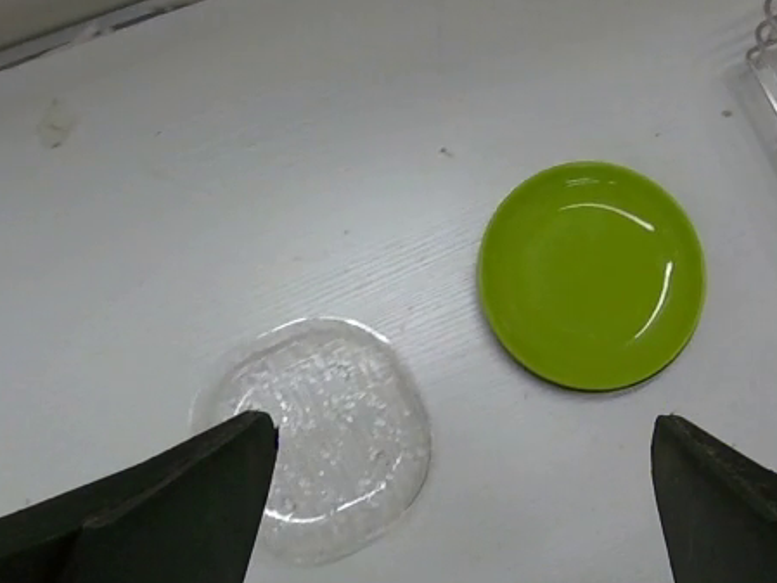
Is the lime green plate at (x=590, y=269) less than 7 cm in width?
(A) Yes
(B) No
B
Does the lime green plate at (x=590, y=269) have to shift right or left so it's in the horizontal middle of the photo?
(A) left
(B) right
A
